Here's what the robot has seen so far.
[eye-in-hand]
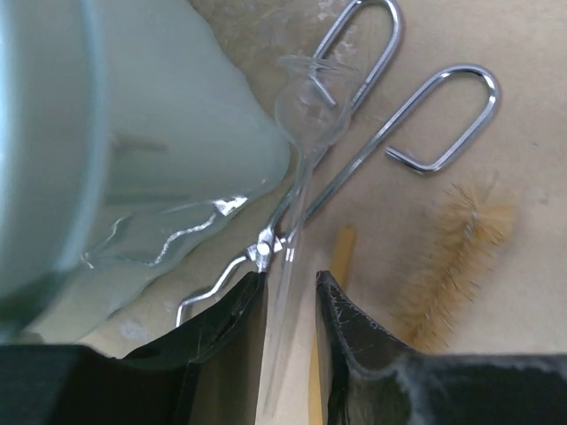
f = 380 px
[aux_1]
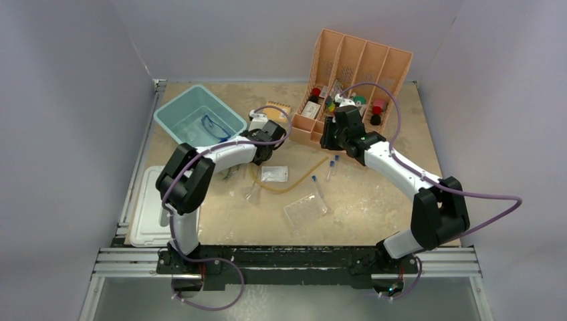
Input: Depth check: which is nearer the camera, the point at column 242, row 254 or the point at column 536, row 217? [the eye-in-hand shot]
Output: The point at column 536, row 217.
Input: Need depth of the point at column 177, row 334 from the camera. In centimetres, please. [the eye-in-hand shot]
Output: About 8.6 cm.
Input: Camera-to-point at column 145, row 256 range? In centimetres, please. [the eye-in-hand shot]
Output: About 17.9 cm.
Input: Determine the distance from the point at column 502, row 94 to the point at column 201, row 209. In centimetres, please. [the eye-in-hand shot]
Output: About 13.5 cm.
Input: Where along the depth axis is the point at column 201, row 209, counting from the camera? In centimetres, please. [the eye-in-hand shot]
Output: About 17.6 cm.
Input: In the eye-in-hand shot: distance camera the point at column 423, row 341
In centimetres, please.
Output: About 15.8 cm.
